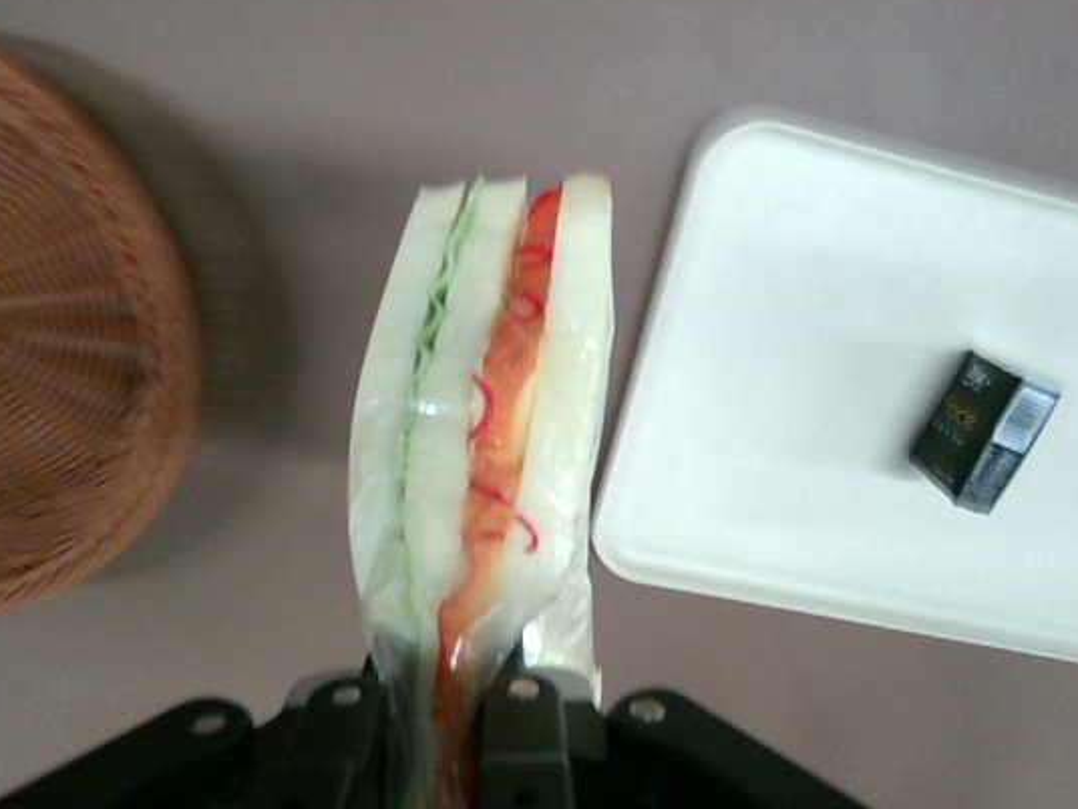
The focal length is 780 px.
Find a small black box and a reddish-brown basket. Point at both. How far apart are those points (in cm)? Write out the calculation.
Small black box: at (986, 431), depth ≈ 39.9 cm
Reddish-brown basket: at (23, 367), depth ≈ 39.7 cm
Difference in the image plane ≈ 49.5 cm
Depth difference = 39.9 - 39.7 = 0.2 cm
Total distance = √(difference in the image plane² + depth difference²) = √(49.5² + 0.2²) = 49.5 cm
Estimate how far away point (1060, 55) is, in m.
0.391
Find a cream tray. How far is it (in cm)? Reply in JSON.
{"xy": [817, 367], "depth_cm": 43.1}
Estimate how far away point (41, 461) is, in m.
0.412
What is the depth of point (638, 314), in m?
0.419
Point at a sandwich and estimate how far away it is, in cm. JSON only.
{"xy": [487, 447], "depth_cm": 14.5}
